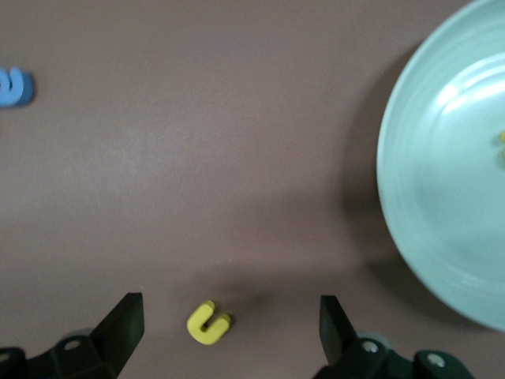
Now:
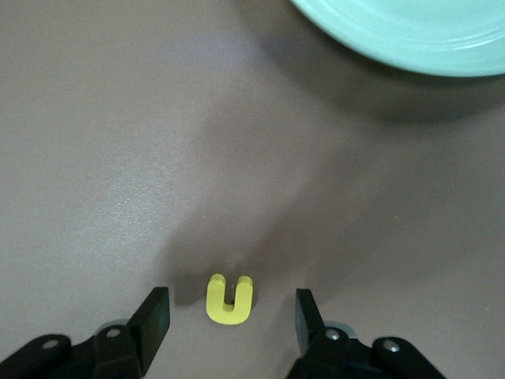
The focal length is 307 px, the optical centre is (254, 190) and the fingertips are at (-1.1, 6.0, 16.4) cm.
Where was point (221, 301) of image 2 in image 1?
[202, 322]
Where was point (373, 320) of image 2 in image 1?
out of view
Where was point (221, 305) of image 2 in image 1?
[200, 325]
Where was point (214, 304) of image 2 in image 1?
[195, 322]
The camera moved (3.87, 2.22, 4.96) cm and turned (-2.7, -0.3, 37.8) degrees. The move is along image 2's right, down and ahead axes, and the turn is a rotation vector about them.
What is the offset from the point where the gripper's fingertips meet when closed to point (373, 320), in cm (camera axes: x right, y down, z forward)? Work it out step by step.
In image 1: out of view, so can't triangulate
Depth ≈ 16.7 cm
Right of the camera = (x - centre x) × depth / focal length = (373 - 254) × 16.7 / 307 = 6.5 cm
Down from the camera = (y - centre y) × depth / focal length = (320 - 190) × 16.7 / 307 = 7.1 cm
Offset = (right, down, depth) - fingertips = (6.5, 7.1, 16.7) - (-1.1, 6.0, 16.4) = (7.6, 1.1, 0.3) cm
Would the fingertips close on that exact spot? no
